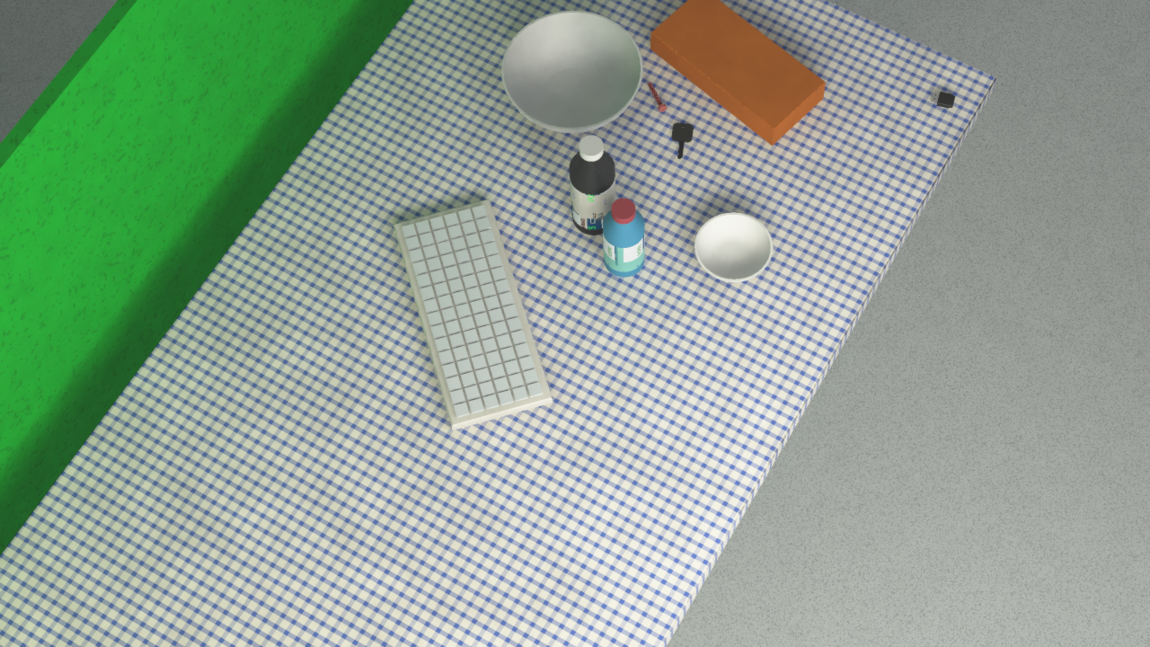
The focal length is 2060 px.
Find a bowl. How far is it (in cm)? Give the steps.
Position in the image: (571, 71)
Opposite edges: (501, 71), (641, 71)
Apparent span = 641 − 501 = 140 px
True span ≈ 18.7 cm
Depth = focal length × true span ÷ apparent span = 2060 × 18.7 ÷ 140 = 275.2 cm
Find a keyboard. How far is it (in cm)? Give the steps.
Position in the image: (472, 314)
Opposite edges: (423, 327), (520, 299)
Apparent span = √((520 − 423)² + (327 − 299)²) = 101 px
True span ≈ 12.8 cm
Depth = focal length × true span ÷ apparent span = 2060 × 12.8 ÷ 101 = 261.1 cm
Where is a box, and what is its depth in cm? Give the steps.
Position in the image: (738, 66)
Opposite edges: (672, 13), (802, 117)
Apparent span = √((802 − 672)² + (117 − 13)²) = 166 px
True span ≈ 23.0 cm
Depth = focal length × true span ÷ apparent span = 2060 × 23.0 ÷ 166 = 285.4 cm
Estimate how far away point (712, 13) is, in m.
2.78
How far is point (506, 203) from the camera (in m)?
2.71
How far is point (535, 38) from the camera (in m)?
2.78
